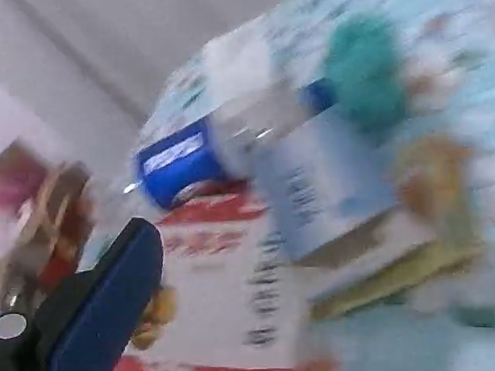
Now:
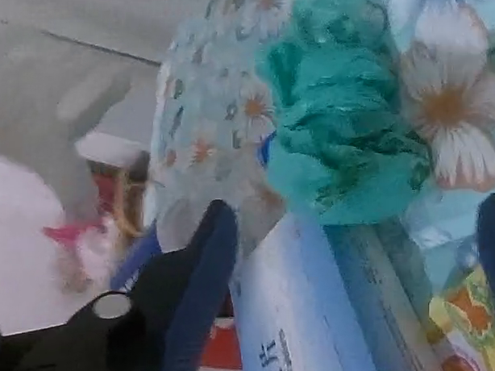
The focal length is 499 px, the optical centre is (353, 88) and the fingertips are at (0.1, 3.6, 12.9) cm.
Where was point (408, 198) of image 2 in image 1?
[394, 111]
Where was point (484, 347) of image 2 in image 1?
[431, 167]
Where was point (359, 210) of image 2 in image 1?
[371, 105]
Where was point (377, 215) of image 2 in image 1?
[376, 114]
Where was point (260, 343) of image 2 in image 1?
[287, 170]
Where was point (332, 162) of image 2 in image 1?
[365, 78]
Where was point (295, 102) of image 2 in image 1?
[344, 59]
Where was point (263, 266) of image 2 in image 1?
[295, 138]
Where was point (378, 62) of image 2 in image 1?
[391, 53]
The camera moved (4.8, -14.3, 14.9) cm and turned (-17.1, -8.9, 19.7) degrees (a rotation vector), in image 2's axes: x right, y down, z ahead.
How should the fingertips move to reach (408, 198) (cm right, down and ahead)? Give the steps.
Match in image 1: (394, 111)
Lens distortion: small
With the camera's turn undone = (394, 111) rotated by (17.1, 8.9, -19.7) degrees = (455, -70)
Shift in y = -70 - 198 = -268 px
Pixels from centre = -70 - 88 = -158 px
Depth = (focal length * move down - pixels from centre * move ahead) / shift = (499 * (-14.3) - (-158) * 14.9) / (-268) = (-7135.7 - (-2354.2)) / (-268) = -4781.5 / (-268) = 17.8 cm
Right of the camera ~ 2.0 cm
Down from the camera ~ 4.1 cm
Offset = (right, down, depth) - fingertips = (2.0, 4.1, 17.8) - (0.1, 3.6, 12.9) = (1.9, 0.5, 4.9) cm
Between the fingers? no
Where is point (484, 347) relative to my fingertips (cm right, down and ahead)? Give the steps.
Match in image 1: (431, 167)
Lens distortion: too large to triangulate
Depth by eye ~ 12.7 cm
Right of the camera ~ 3.8 cm
Down from the camera ~ 7.5 cm
Offset = (right, down, depth) - fingertips = (3.8, 7.5, 12.7) - (0.1, 3.6, 12.9) = (3.7, 3.9, -0.2) cm
Between the fingers? no
